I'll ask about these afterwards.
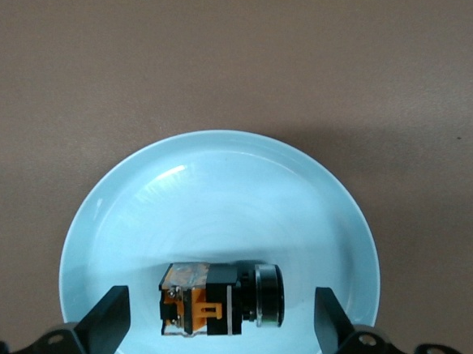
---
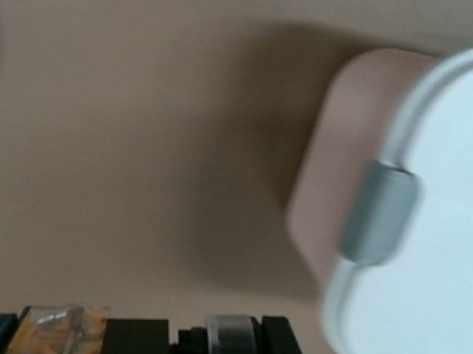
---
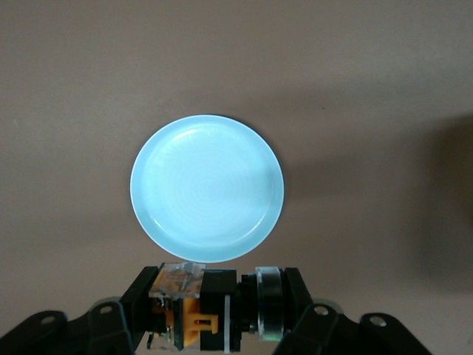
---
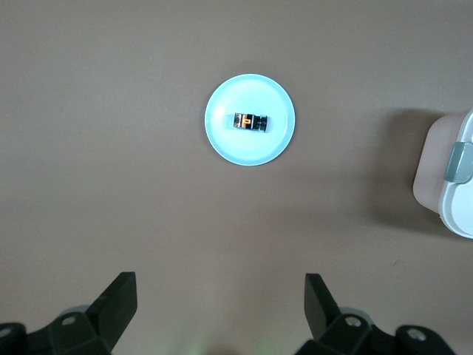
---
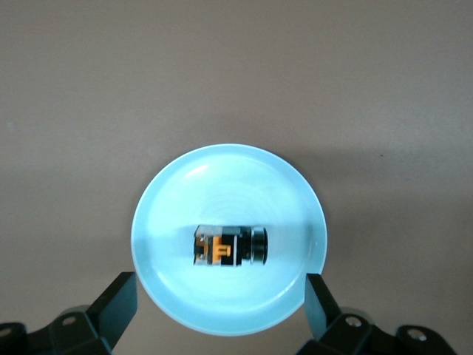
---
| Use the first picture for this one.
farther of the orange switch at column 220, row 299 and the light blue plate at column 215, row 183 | the light blue plate |
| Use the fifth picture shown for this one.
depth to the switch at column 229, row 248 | 10 inches |
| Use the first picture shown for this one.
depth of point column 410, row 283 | 8 inches |
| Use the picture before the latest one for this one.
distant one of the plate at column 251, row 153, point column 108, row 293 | the plate at column 251, row 153 |
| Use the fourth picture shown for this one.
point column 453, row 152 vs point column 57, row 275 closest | point column 453, row 152 |
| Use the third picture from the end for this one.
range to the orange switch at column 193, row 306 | 5 inches |
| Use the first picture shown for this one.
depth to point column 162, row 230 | 8 inches |
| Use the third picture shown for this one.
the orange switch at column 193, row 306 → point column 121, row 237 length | 11 inches |
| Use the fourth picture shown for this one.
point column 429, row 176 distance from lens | 22 inches |
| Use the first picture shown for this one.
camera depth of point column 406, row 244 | 8 inches |
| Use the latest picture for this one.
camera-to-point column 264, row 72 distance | 11 inches |
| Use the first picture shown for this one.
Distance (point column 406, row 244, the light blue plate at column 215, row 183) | 5 inches |
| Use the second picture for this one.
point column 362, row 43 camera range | 19 inches |
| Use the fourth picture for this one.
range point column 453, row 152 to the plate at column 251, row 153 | 14 inches |
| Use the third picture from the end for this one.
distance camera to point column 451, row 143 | 14 inches |
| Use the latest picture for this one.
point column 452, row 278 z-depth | 12 inches |
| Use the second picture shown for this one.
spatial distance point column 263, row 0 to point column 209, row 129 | 4 inches |
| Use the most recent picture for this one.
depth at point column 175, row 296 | 11 inches |
